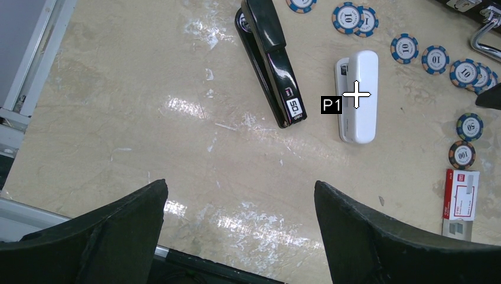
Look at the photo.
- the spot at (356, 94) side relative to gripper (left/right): Right.
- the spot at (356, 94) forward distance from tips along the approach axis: 147 mm.
